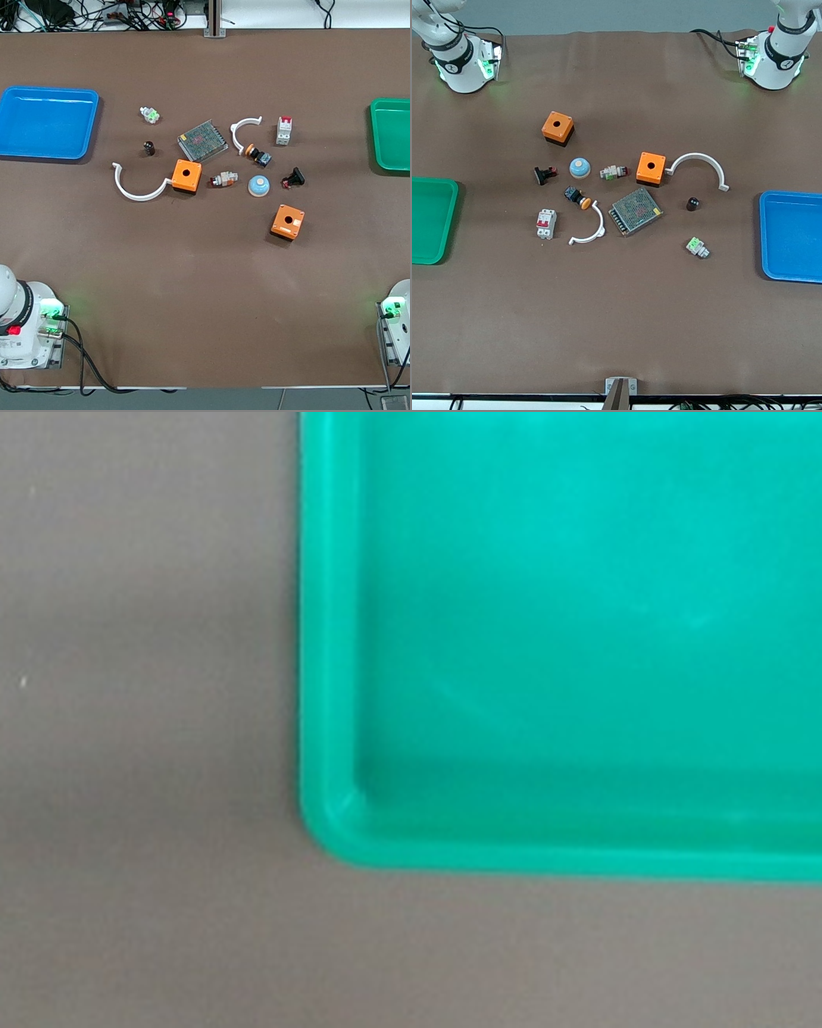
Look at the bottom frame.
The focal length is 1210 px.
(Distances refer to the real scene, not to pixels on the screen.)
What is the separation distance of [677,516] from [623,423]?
0.053 meters

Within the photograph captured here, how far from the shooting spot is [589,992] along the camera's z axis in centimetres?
65.3

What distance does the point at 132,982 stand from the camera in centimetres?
67.1

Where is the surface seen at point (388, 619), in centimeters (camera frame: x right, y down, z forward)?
(-1.0, -5.1, 61.1)

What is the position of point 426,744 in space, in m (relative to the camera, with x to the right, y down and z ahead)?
(0.009, 0.012, 0.626)

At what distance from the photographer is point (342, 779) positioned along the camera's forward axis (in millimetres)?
621

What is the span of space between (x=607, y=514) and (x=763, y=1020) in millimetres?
283

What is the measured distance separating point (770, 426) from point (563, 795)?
0.695 ft

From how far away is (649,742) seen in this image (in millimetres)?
617

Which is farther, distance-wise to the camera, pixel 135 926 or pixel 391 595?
pixel 135 926

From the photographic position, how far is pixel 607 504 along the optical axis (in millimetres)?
588

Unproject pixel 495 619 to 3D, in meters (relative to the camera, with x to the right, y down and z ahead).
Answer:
(0.043, -0.051, 0.607)

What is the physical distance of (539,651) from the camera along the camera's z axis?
60.9 cm

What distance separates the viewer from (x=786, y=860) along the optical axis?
602 millimetres

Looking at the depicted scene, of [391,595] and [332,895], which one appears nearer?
[391,595]

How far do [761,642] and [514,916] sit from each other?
0.192 metres

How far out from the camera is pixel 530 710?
0.617m

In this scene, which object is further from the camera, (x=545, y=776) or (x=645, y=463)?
(x=545, y=776)

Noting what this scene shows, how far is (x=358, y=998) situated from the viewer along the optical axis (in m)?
0.664

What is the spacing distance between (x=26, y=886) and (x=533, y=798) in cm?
27.4

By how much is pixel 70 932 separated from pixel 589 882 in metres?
0.279
